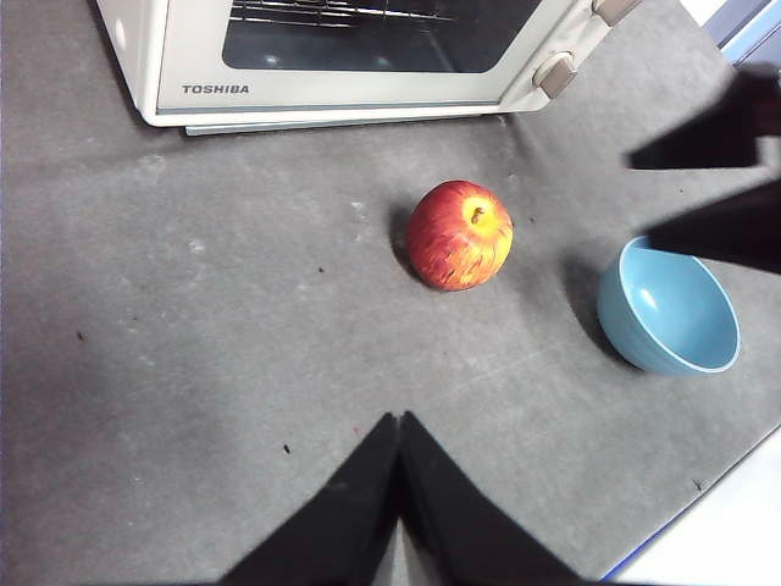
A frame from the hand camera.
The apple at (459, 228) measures 0.072 metres across.
